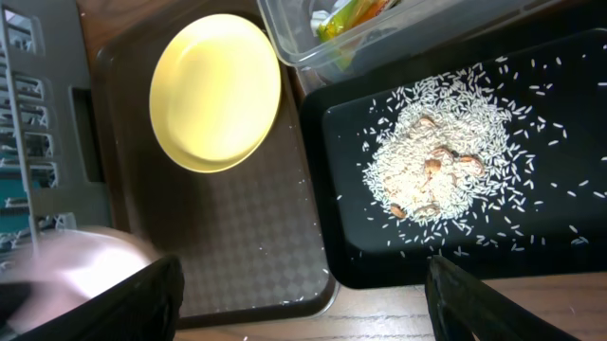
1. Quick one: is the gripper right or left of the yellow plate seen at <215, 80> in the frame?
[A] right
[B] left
A
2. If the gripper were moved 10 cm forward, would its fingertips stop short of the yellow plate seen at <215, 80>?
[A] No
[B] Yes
B
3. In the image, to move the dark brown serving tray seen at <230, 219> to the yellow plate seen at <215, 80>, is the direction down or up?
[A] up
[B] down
A
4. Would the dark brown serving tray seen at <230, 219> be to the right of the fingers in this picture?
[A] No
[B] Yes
A
